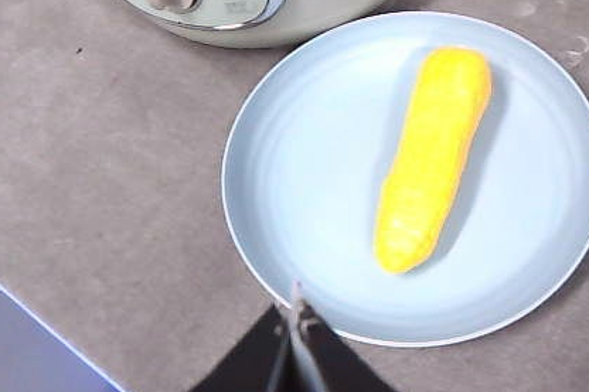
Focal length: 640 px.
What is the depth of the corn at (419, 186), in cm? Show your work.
Real size ≈ 13.1 cm
Edges: (391, 272), (466, 48)
Size in the image = √((466 − 391)² + (272 − 48)²) = 236 px
Distance = focal length × real size / size in the image = 640 × 13.1 / 236 = 35.5 cm
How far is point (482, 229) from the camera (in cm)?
33.3
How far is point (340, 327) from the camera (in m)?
0.315
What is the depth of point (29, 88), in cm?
44.7
